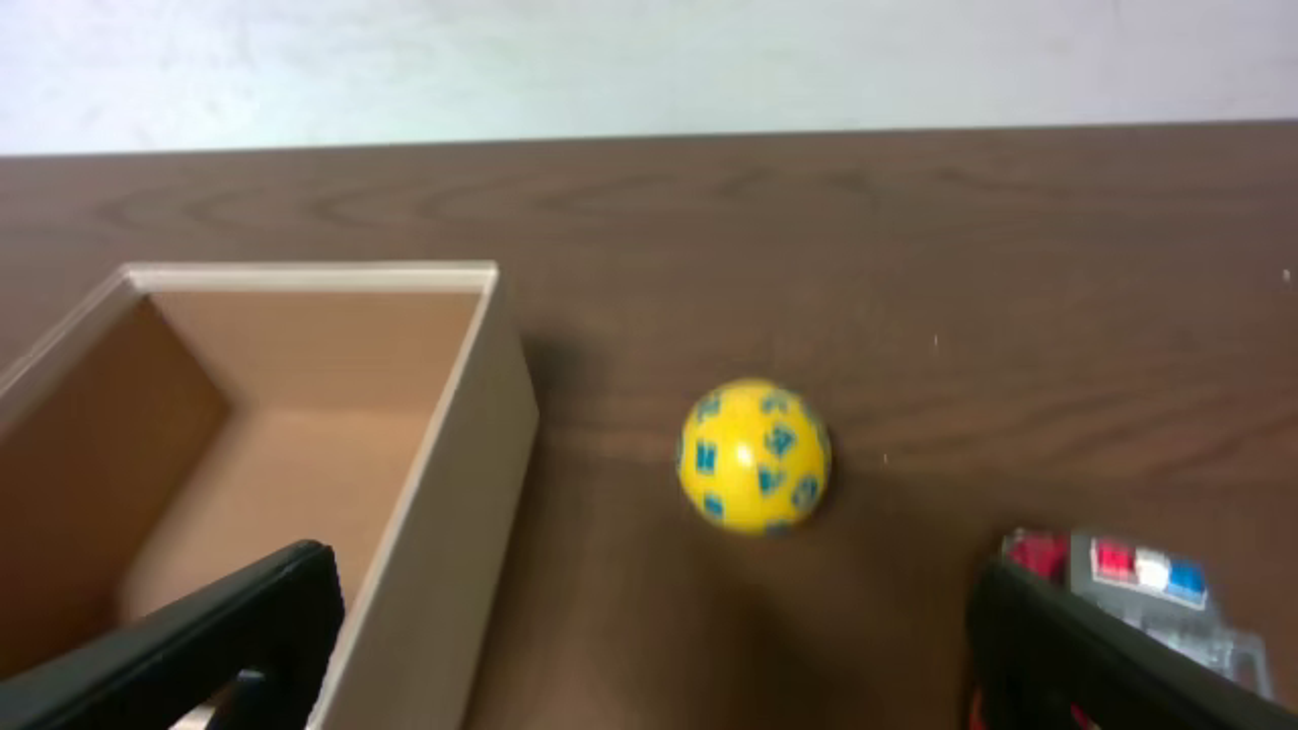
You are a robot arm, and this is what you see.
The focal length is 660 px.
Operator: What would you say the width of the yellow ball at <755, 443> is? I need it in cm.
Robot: roughly 6 centimeters
